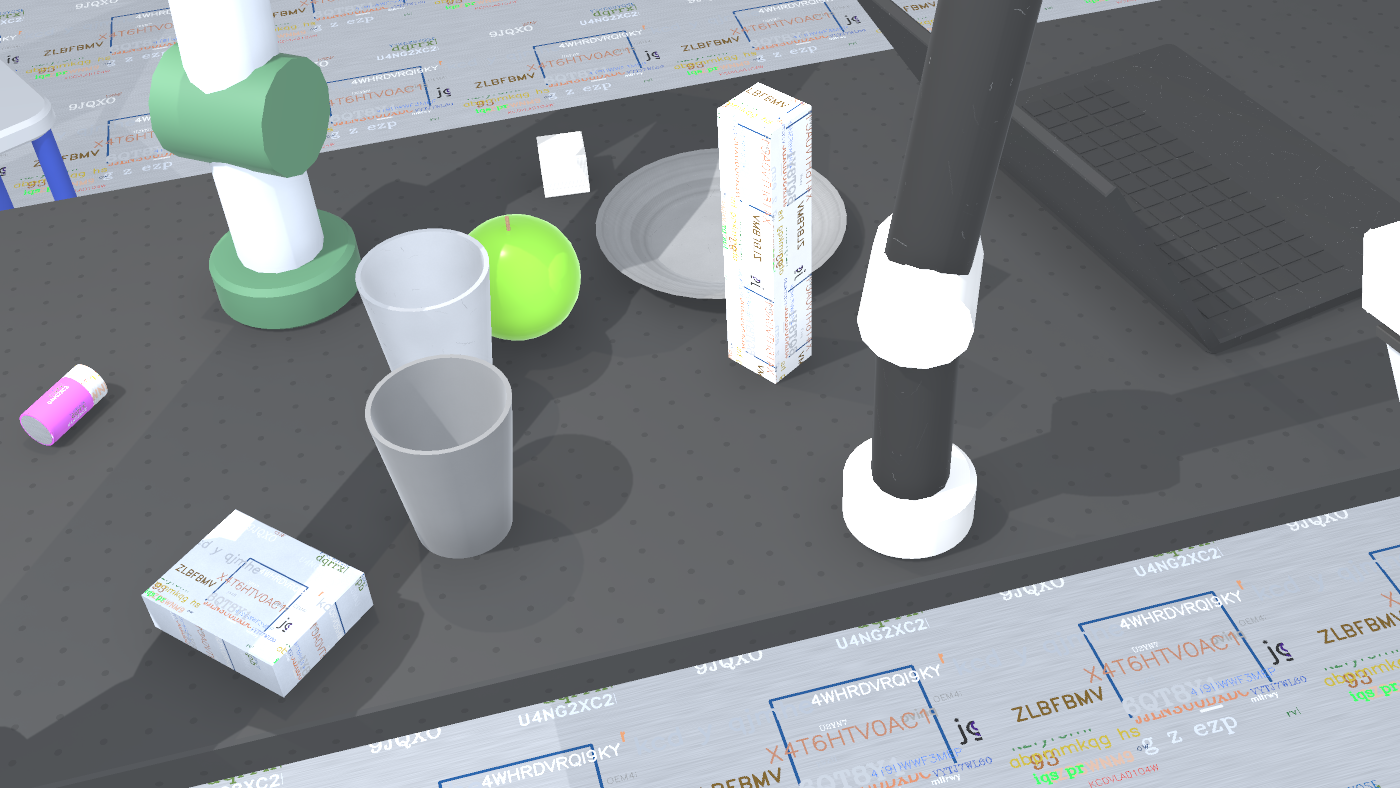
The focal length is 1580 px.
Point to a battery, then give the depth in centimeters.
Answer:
[63, 405], 98.0 centimeters

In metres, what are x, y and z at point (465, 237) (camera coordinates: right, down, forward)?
(-0.141, -0.094, 0.950)

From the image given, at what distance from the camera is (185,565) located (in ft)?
2.850

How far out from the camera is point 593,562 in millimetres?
894

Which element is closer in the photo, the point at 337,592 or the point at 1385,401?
the point at 337,592

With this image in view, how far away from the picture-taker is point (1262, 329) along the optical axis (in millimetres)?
1001

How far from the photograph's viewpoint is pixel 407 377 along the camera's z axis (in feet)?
2.895

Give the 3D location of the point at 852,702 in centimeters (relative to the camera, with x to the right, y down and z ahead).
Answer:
(17.6, 35.6, 181.8)

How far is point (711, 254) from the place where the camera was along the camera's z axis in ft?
3.578

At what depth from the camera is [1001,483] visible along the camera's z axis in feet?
3.032

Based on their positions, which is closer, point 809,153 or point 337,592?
point 337,592

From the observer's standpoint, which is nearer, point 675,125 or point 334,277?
point 334,277

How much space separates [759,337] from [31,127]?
1.349 meters

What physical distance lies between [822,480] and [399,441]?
247mm

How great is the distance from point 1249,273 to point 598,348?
43.0 centimetres

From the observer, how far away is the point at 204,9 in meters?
0.924

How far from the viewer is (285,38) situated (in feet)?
9.835

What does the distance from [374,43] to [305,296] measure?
2047mm
